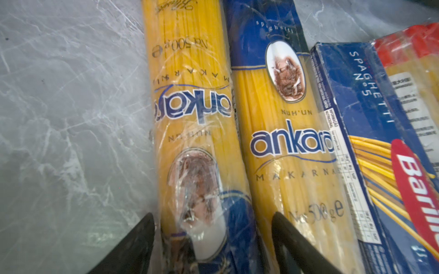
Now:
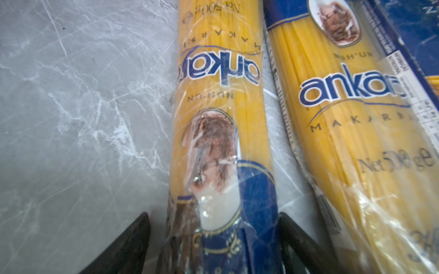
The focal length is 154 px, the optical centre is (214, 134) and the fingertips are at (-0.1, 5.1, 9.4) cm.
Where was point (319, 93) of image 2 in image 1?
[265, 146]
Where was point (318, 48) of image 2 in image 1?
[270, 102]
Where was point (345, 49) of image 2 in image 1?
[291, 105]
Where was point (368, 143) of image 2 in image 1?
[298, 197]
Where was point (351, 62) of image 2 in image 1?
[294, 118]
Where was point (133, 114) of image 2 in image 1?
[86, 147]
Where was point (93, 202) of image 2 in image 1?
[34, 244]
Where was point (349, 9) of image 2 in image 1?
[299, 65]
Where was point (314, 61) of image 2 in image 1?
[265, 114]
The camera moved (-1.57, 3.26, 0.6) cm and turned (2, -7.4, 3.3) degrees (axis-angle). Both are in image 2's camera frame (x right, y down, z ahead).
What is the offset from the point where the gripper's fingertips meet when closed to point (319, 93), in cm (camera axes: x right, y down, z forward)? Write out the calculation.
Same point in image 1: (265, 146)
Lens distortion: small
Corrected for the turn = (265, 146) rotated by (-2, 7.4, -3.3) degrees = (289, 149)
Disparity in y = 149 - 93 = 56 px
Pixels from centre = 149 - 134 = 15 px
Depth = (focal length × move down - pixels from centre × move ahead) / disparity = (154 × 3.26 - 15 × 0.6) / 56 = (502.04 - 9) / 56 = 493.04 / 56 = 8.8 cm
Right of the camera = (x - centre x) × depth / focal length = (319 - 214) × 8.8 / 154 = 6.0 cm
Down from the camera = (y - centre y) × depth / focal length = (93 - 134) × 8.8 / 154 = -2.3 cm
Offset = (right, down, depth) - fingertips = (6.0, -2.3, 8.8) - (-0.1, 5.1, 9.4) = (6.1, -7.4, -0.6) cm
Is that point where the fingertips would close? no
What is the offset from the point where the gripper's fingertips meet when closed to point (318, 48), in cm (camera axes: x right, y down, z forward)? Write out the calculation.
Same point in image 1: (270, 102)
Lens distortion: small
Corrected for the turn = (270, 102) rotated by (-2, 7.4, -3.3) degrees = (291, 102)
Disparity in y = 102 - 48 = 54 px
Pixels from centre = 102 - 134 = -32 px
Depth = (focal length × move down - pixels from centre × move ahead) / disparity = (154 × 3.26 - (-32) × 0.6) / 54 = (502.04 - (-19.2)) / 54 = 521.24 / 54 = 9.7 cm
Right of the camera ≈ 6.6 cm
Down from the camera ≈ -5.0 cm
Offset = (right, down, depth) - fingertips = (6.6, -5.0, 9.7) - (-0.1, 5.1, 9.4) = (6.7, -10.1, 0.3) cm
Is that point where the fingertips would close? no
